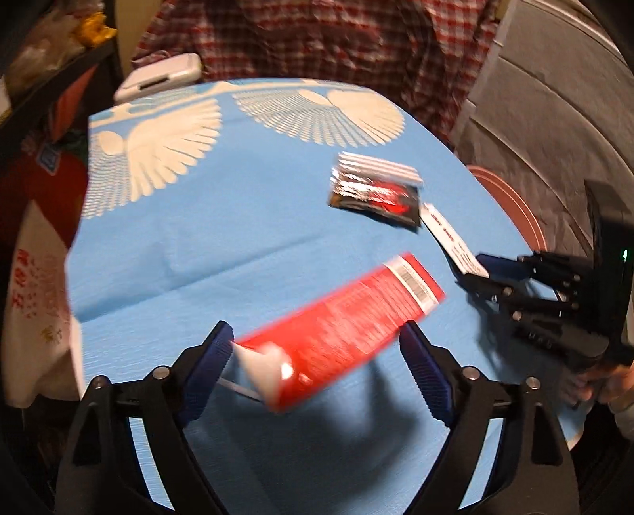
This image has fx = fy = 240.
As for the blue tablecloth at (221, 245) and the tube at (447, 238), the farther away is the tube.
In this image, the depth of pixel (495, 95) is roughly 0.345 metres.
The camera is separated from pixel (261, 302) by 0.157 metres.
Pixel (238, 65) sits 0.502 metres from the camera.
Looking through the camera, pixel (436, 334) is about 0.163 metres away.
